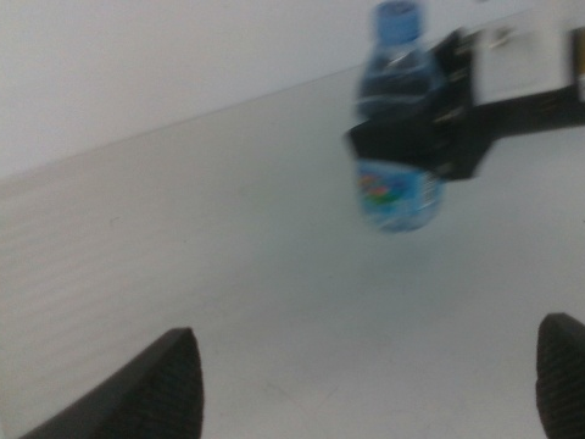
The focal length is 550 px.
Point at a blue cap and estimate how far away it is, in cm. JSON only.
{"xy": [396, 18], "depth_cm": 32.2}
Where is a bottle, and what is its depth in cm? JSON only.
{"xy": [401, 83], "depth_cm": 33.1}
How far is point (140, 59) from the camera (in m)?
0.555
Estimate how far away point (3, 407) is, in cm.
38.0
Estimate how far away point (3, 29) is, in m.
0.480
